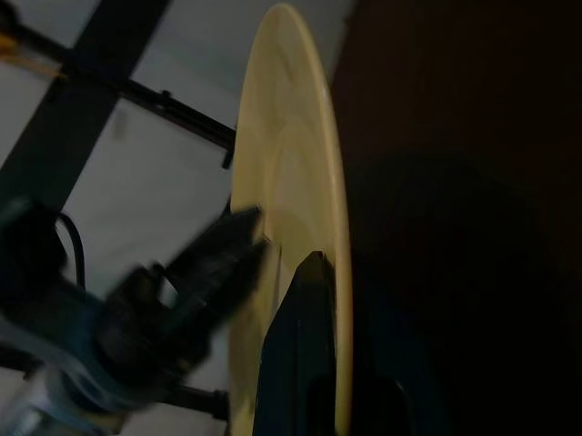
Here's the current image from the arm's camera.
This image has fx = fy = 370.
1. From the camera's viewpoint, is the spot at pixel x=291, y=178 closer in than the spot at pixel x=350, y=288?
no
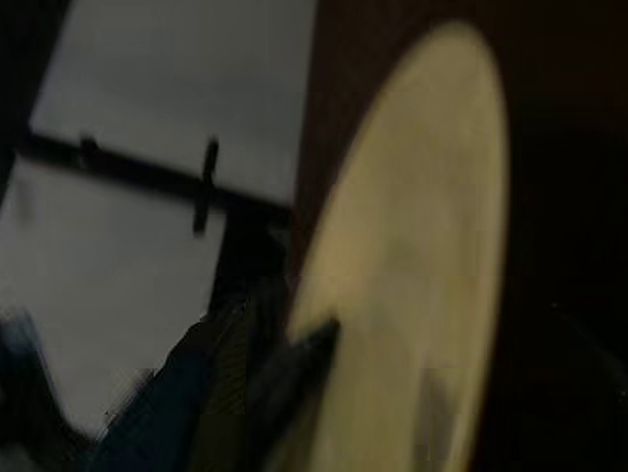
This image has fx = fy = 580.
2. From the camera's viewpoint, is the spot at pixel x=216, y=430 closer in than the spot at pixel x=265, y=399?
yes
